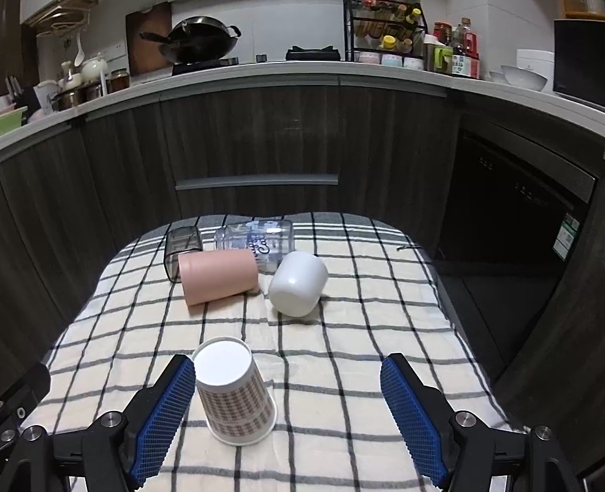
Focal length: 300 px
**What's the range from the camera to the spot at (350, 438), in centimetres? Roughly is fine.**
about 24 cm

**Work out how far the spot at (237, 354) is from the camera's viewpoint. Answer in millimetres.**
about 223 mm

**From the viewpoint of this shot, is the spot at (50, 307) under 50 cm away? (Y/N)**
N

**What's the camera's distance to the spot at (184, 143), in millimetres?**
about 938 mm

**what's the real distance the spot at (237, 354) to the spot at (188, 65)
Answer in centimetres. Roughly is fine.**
about 118 cm

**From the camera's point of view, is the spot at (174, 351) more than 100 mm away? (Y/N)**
Y

